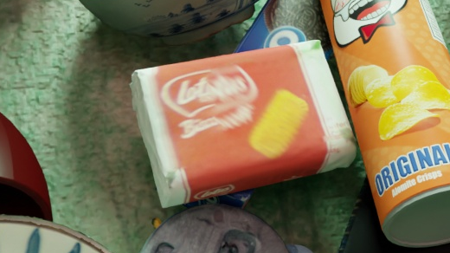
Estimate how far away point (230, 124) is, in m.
0.432
